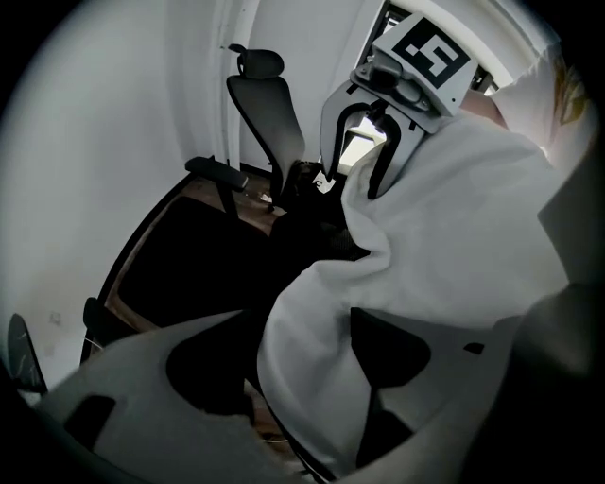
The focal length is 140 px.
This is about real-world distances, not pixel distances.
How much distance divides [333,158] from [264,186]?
148.4 centimetres

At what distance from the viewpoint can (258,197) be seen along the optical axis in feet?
4.576

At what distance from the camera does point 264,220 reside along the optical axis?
1.287 m

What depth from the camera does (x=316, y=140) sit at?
1.026 meters

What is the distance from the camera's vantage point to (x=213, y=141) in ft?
3.217

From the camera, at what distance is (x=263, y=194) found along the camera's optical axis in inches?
55.93

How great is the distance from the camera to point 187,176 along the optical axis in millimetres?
1169

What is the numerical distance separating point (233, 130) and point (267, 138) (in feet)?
2.399

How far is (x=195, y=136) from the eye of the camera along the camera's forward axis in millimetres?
981

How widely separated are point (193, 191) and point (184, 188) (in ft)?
0.462

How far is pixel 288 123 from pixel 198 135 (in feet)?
3.422

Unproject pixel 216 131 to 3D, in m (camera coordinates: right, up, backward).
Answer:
(-0.714, 0.903, -0.911)

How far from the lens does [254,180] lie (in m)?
1.483

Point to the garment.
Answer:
(444, 246)

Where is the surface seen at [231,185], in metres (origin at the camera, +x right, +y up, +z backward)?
(-0.248, 0.189, -0.446)

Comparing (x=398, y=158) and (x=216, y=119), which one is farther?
(x=216, y=119)
